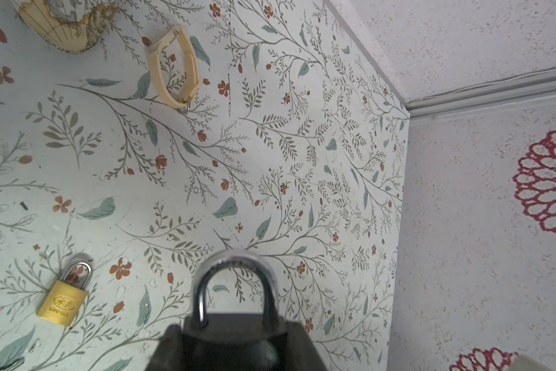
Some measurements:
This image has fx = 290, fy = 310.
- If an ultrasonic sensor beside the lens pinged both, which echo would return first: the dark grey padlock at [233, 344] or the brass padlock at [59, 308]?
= the dark grey padlock
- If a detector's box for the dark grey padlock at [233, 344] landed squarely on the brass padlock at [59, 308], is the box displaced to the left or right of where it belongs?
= left
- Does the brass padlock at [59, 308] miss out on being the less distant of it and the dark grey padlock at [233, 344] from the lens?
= yes
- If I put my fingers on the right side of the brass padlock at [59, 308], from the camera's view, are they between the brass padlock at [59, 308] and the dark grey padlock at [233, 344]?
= yes
